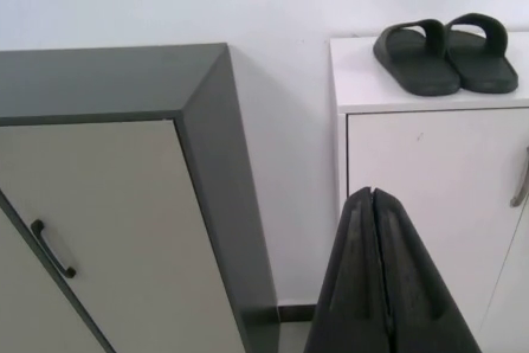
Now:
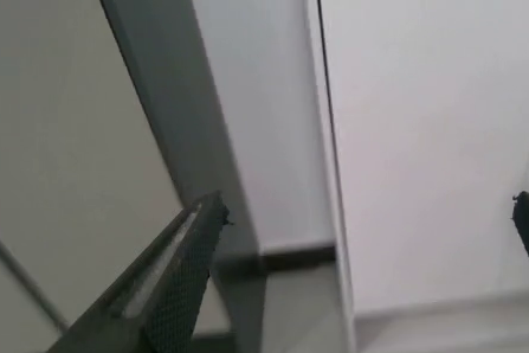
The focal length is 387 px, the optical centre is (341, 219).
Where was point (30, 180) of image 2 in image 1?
[116, 286]
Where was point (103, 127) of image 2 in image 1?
[173, 264]
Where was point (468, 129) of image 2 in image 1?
[449, 274]
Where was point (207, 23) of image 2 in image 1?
[251, 147]
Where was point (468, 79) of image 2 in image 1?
[449, 248]
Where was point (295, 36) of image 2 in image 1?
[322, 157]
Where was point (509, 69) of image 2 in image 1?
[482, 245]
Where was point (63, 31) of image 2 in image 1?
[154, 221]
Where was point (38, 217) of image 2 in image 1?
[118, 305]
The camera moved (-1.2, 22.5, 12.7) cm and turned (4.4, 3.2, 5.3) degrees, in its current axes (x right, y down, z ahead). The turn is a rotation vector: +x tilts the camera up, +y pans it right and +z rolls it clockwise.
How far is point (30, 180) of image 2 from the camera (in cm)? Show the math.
In image 1: (116, 286)
Lens distortion: too large to triangulate
Depth by eye ≈ 43.4 cm
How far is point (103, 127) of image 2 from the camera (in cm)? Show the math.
In image 1: (173, 264)
Lens distortion: small
With the camera's turn undone = (173, 264) rotated by (-4.4, -3.2, -5.3) degrees = (151, 313)
Parallax in y = 313 - 127 = 186 px
Pixels from centre = 313 - 219 = 94 px
Depth = (focal length × move down - pixels from centre × move ahead) / parallax = (387 × 22.5 - 94 × 12.7) / 186 = (8707.5 - 1193.8) / 186 = 7513.7 / 186 = 40.4 cm
